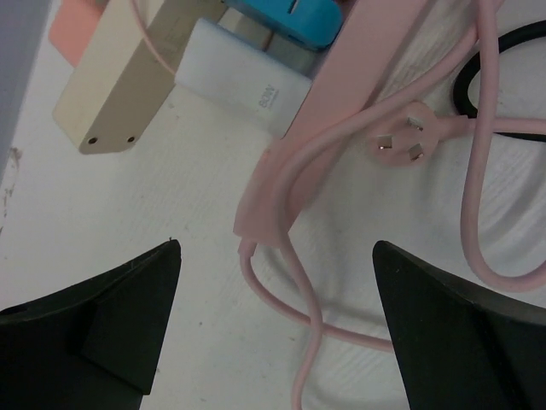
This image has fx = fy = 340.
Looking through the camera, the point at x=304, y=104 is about 15.8 centimetres away.
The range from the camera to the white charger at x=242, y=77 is 14.9 centimetres.
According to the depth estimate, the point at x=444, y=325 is 8.9 centimetres from the camera.
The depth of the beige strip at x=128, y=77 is 18.8 centimetres.
